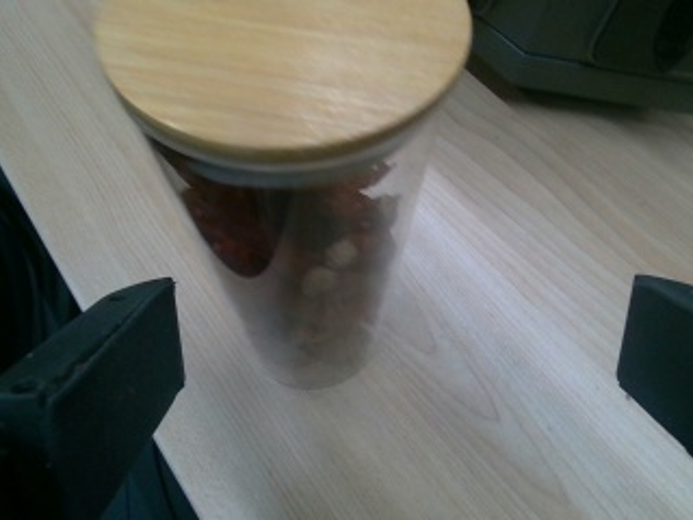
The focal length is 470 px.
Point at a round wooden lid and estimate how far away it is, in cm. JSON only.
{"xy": [265, 81], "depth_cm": 7.5}
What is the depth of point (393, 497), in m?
0.188
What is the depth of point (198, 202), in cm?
9.1
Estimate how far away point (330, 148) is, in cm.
7.0
